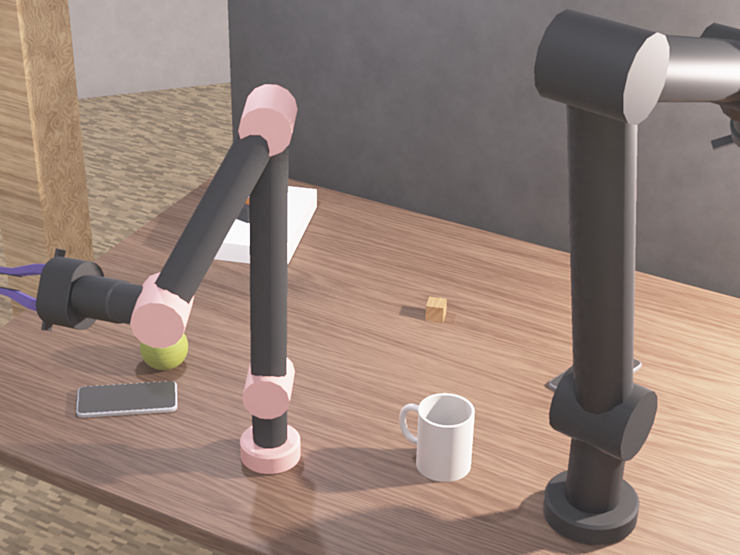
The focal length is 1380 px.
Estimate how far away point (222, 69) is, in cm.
548.1
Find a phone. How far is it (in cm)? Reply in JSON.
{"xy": [126, 399], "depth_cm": 213.1}
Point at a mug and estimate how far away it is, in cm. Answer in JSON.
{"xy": [441, 436], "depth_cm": 194.6}
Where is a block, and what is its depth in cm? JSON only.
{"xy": [436, 309], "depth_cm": 233.5}
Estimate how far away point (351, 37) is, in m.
2.597
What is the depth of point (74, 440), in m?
2.055
